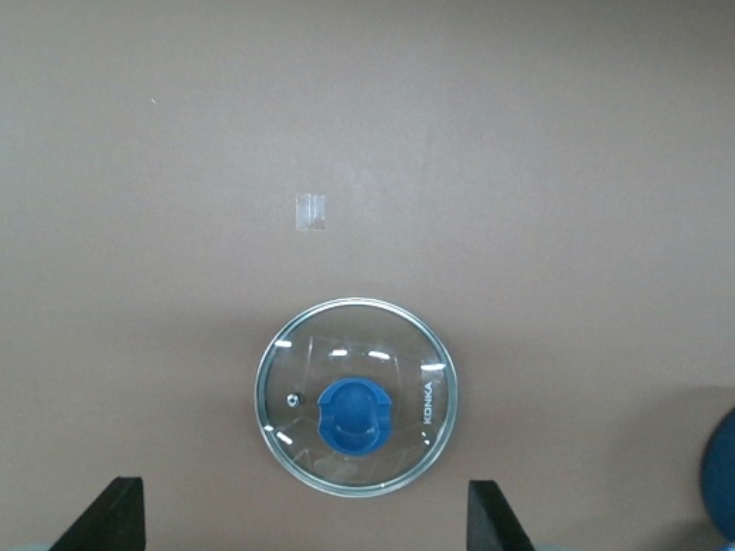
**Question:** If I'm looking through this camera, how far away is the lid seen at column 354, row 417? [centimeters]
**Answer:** 42.5 centimeters

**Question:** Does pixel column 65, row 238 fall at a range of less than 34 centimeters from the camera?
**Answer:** No

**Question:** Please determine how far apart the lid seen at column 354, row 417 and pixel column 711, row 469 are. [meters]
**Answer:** 0.305 meters

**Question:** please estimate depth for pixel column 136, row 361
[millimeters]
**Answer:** 463 millimeters

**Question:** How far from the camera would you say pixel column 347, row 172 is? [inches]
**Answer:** 18.0 inches

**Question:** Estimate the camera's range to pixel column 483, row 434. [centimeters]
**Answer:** 47.4 centimeters

